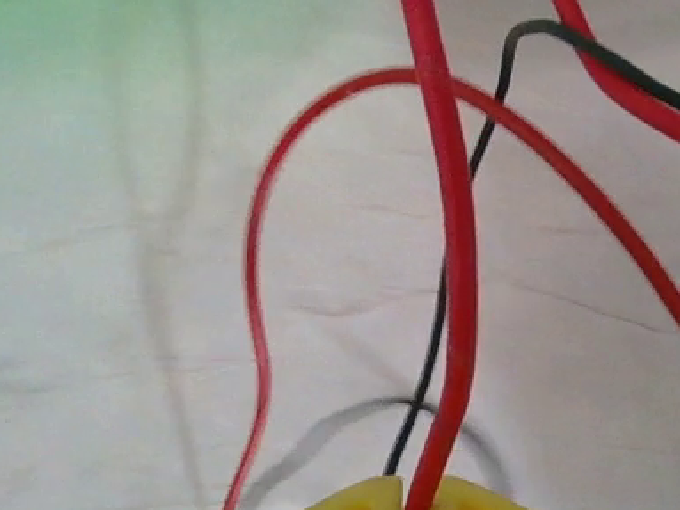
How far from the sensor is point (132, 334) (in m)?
0.252

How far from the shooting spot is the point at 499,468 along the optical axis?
0.200 m

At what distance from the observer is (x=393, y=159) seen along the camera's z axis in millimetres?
207

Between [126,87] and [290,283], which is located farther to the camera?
[126,87]

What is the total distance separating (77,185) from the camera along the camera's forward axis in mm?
258

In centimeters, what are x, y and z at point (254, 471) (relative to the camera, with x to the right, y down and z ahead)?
(-2.8, 7.2, 23.5)

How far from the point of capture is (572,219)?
7.33 inches

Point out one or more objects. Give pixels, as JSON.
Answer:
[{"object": "red cable", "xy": [455, 182]}]

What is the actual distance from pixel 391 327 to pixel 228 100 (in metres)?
0.090

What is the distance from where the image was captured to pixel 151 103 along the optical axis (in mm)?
242

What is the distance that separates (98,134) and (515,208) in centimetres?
14.9

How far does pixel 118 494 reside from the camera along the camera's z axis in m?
0.260

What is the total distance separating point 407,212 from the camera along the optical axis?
8.12 inches

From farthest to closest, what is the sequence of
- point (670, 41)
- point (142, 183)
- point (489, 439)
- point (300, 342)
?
point (142, 183), point (300, 342), point (489, 439), point (670, 41)

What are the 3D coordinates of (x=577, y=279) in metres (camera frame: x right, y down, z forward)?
(0.065, 0.007, 0.187)

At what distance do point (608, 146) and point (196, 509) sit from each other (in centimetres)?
18.0

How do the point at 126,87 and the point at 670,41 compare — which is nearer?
the point at 670,41

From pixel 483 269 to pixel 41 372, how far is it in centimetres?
17.4
